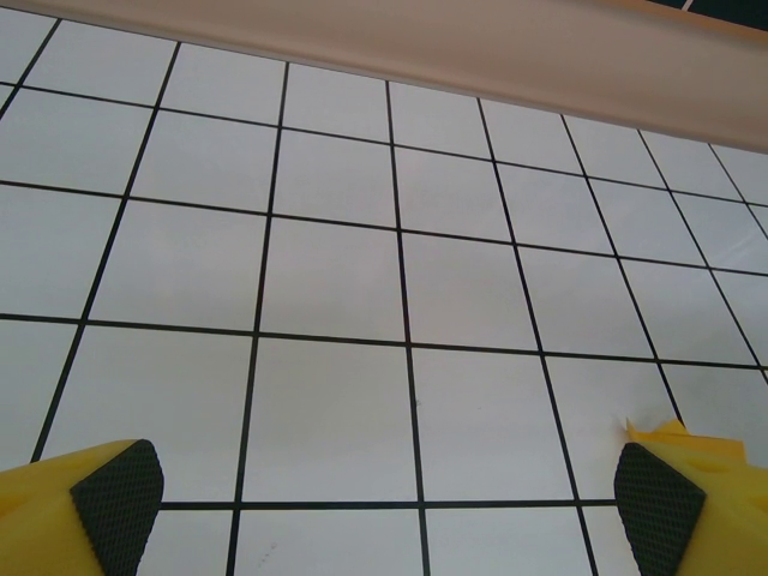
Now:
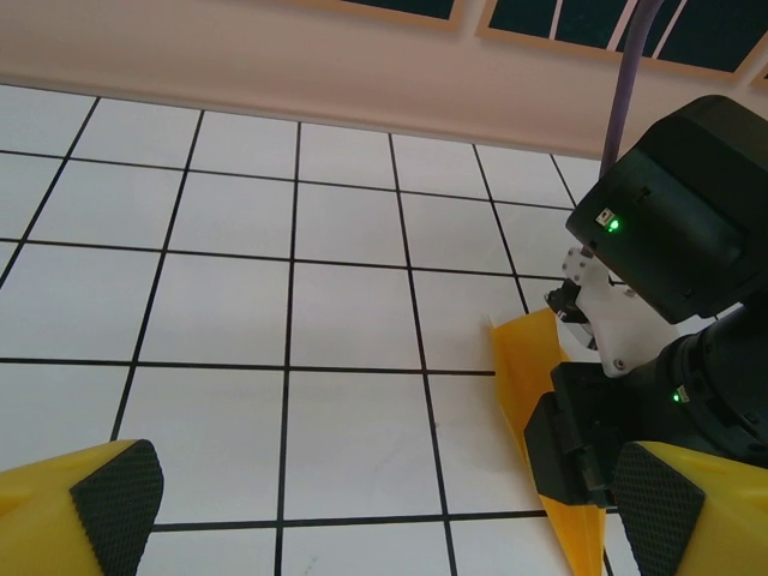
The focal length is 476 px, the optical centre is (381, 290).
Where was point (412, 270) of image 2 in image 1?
[401, 232]
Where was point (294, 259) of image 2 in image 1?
[272, 214]
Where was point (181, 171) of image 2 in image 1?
[151, 108]
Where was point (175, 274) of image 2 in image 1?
[137, 224]
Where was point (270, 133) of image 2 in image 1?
[254, 73]
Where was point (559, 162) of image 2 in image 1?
[570, 123]
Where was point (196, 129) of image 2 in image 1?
[170, 62]
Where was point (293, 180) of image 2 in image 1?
[276, 126]
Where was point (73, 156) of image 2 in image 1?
[26, 84]
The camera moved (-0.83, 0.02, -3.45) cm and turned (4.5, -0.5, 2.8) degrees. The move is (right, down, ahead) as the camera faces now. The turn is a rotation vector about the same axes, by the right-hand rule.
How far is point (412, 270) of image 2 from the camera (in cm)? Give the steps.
In image 1: (401, 232)
Lens distortion: small
Without the rotation = (401, 232) rotated by (-4.5, 0.5, -2.8) degrees = (403, 269)
Disparity in x = 403 - 412 = -9 px, too small to triangulate
Estimated depth ≈ 41.0 cm
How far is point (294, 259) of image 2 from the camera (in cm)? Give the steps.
In image 1: (272, 214)
Lens distortion: small
Without the rotation = (272, 214) rotated by (-4.5, 0.5, -2.8) degrees = (275, 257)
Disparity in x = 275 - 294 = -19 px
Pixels from centre = 275 - 381 = -106 px
Depth = (focal length · move right - pixels from centre · move ahead) / disparity = (476 · (-0.83) - (-106) · (-3.45)) / (-19) = (-395.08 - 365.7) / (-19) = -760.78 / (-19) = 40.0 cm
